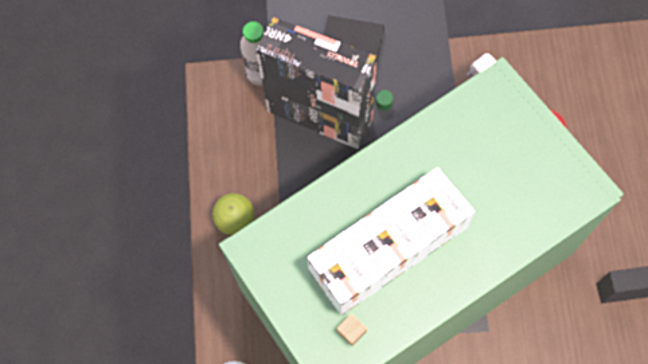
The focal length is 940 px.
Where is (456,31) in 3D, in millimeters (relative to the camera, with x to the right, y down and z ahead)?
(352, -403, 2536)

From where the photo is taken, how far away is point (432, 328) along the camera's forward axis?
1.142m

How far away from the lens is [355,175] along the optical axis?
3.963ft

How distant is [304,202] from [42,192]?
140.9 cm

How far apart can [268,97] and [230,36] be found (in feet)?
3.689

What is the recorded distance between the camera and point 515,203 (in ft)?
3.908

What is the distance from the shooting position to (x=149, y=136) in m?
2.457

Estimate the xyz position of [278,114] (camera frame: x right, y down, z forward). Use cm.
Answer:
(-7.3, -10.9, 151.9)

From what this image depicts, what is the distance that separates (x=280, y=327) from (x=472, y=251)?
0.253 meters

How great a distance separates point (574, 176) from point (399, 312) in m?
0.280

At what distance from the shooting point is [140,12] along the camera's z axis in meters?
2.581

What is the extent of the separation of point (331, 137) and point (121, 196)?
1.047m

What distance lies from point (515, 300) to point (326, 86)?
427mm

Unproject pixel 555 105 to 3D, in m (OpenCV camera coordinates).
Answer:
(0.366, -0.122, 1.523)

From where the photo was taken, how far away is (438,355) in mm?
1398

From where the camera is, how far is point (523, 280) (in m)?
1.313

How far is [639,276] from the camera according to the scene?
135.0 cm

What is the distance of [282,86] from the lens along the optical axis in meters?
1.401
